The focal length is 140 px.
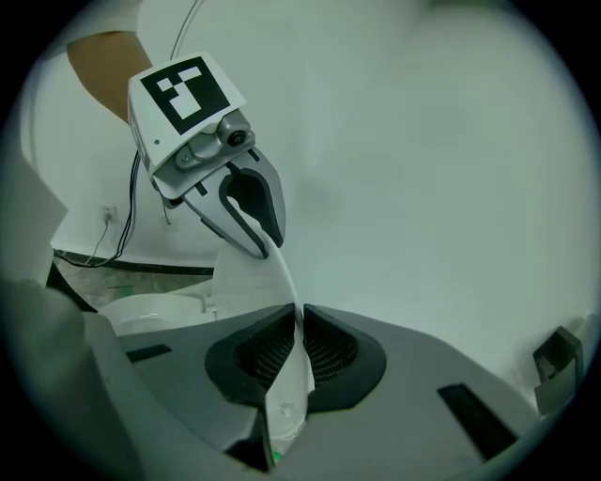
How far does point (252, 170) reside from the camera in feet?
0.450

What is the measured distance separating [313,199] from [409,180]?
423 millimetres

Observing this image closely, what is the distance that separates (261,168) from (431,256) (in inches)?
17.05

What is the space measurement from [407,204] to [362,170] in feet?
0.701

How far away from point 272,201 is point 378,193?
0.415 metres

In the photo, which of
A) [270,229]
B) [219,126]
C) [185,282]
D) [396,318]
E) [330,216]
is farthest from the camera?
[185,282]

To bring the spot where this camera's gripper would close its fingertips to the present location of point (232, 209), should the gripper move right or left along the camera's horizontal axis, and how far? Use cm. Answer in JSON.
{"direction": "left", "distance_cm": 5.7}

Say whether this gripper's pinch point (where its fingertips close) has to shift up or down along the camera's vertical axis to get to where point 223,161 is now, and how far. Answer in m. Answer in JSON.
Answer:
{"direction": "up", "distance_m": 0.124}

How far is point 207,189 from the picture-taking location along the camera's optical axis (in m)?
0.109

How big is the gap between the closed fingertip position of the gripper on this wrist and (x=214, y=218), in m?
0.099

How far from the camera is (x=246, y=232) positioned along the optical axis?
0.426 ft

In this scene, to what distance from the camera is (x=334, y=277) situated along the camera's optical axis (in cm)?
53.3

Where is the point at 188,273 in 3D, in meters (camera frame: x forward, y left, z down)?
(0.777, 0.745, 0.243)

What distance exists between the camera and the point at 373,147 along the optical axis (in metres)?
0.449

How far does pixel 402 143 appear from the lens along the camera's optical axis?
364 millimetres

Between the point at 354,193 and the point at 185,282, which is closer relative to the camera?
the point at 354,193

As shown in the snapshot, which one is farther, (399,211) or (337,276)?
(337,276)

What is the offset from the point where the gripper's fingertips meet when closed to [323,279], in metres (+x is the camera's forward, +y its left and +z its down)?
(0.470, -0.100, 0.124)

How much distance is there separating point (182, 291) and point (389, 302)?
0.651 meters

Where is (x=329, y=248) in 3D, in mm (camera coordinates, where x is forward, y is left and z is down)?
(573, -114, 47)

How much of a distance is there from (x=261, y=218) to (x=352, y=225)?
404 millimetres

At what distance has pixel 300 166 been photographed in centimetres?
64.9

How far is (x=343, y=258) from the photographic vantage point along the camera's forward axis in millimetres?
515

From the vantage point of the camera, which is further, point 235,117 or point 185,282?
point 185,282

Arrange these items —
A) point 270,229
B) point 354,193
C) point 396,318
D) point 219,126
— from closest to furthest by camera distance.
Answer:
point 219,126 < point 270,229 < point 396,318 < point 354,193

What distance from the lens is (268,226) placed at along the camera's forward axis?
0.166m

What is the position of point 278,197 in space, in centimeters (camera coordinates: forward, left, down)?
(15.9, 2.6, -4.5)
